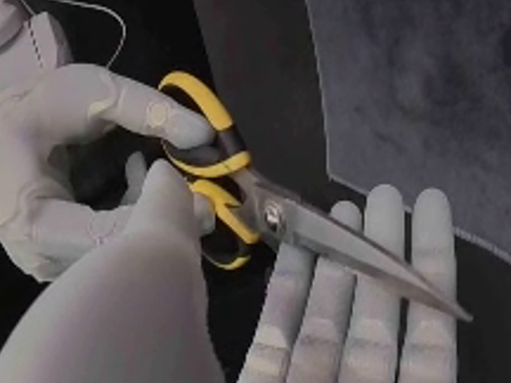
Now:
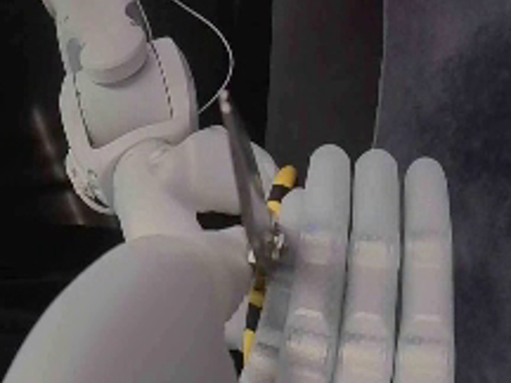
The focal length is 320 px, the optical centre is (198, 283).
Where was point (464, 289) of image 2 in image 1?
[438, 94]
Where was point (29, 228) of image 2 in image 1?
[26, 288]
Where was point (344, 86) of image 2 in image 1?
out of view
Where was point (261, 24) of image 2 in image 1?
out of view
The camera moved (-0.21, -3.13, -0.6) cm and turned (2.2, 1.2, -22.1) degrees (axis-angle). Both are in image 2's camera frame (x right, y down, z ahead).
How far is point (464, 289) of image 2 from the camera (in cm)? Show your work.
In image 1: (438, 94)
Lens distortion: too large to triangulate
Estimated depth ~ 17.7 cm
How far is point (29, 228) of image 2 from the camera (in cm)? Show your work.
In image 1: (26, 288)
Lens distortion: too large to triangulate
Estimated depth ~ 130.8 cm
